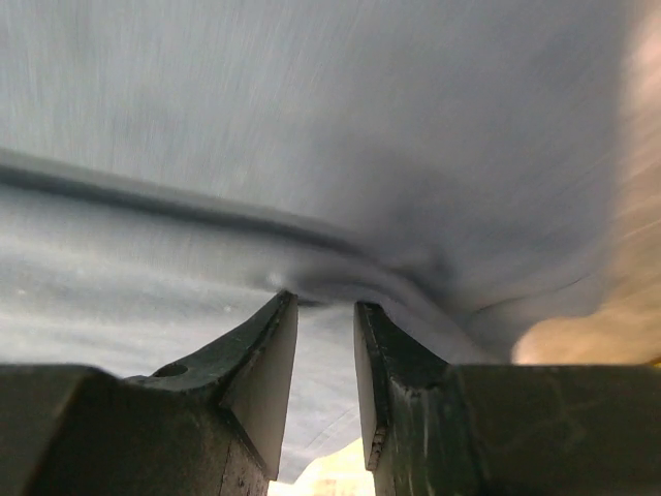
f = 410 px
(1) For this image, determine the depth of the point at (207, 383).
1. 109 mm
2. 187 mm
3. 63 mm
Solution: 3
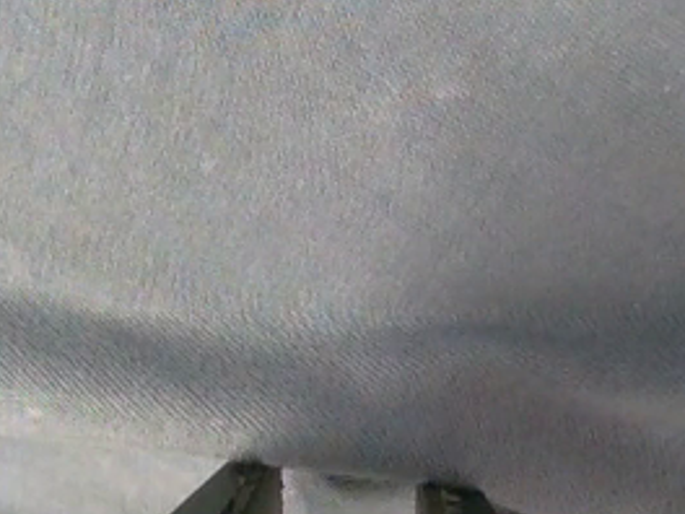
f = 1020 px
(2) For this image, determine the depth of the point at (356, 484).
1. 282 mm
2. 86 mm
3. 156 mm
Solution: 3
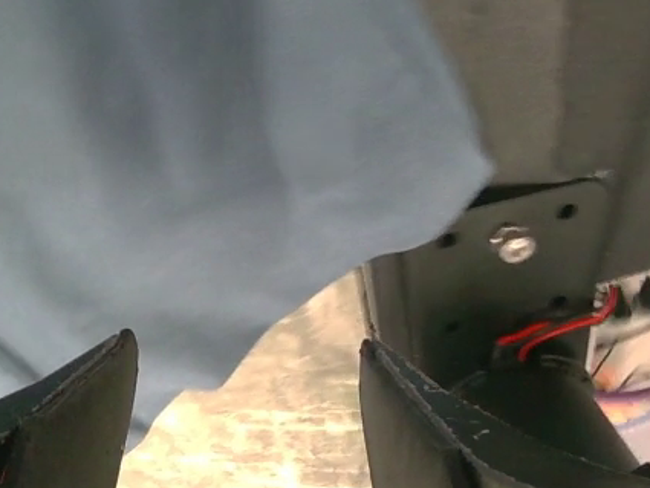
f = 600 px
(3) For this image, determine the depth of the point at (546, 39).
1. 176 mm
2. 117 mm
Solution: 1
